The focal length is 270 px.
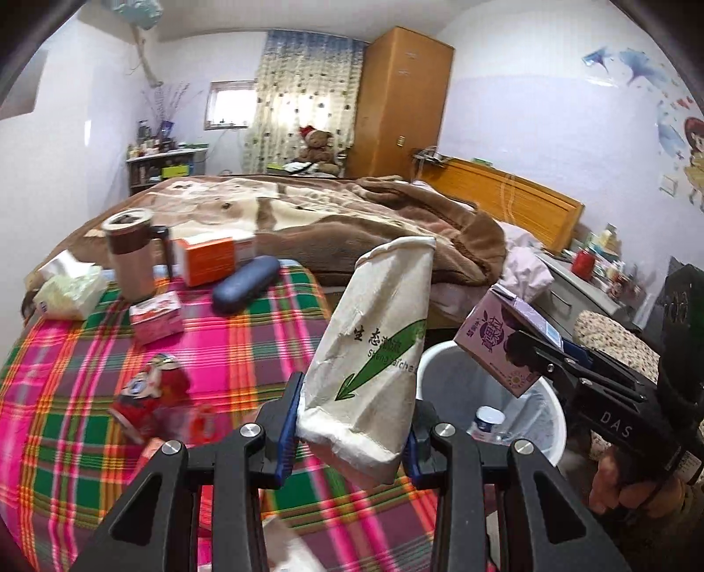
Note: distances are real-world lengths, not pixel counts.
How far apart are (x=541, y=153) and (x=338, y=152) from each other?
1938 millimetres

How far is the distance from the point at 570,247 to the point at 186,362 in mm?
1415

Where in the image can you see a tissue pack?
(71, 295)

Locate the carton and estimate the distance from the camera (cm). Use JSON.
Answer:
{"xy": [502, 339], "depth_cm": 16.2}

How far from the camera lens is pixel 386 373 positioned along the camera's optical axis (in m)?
0.083

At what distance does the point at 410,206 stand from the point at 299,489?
1.340m

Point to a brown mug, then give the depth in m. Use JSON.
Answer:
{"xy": [130, 255], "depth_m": 0.294}

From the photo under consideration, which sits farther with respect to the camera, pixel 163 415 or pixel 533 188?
pixel 533 188

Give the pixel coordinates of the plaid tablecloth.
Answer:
[87,440]

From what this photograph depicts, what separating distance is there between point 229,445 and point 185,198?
1.387m

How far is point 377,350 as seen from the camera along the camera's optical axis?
0.087 meters

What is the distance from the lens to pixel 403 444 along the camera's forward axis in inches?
2.99

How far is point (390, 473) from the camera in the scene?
2.92 inches

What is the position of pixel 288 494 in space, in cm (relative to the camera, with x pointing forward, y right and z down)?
(18.1, -5.0, 15.3)

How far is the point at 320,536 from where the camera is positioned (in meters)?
0.154

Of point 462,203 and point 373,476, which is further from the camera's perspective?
point 462,203

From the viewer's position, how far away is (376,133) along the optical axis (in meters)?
1.794

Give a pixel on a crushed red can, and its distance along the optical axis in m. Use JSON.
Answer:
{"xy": [149, 392], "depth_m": 0.182}

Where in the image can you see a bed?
(308, 220)

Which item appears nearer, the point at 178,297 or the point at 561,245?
the point at 178,297

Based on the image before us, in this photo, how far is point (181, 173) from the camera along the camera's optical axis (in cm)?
180.4

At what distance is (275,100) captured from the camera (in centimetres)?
194.7

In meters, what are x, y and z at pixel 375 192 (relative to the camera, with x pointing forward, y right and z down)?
(1.451, 0.150, -0.664)
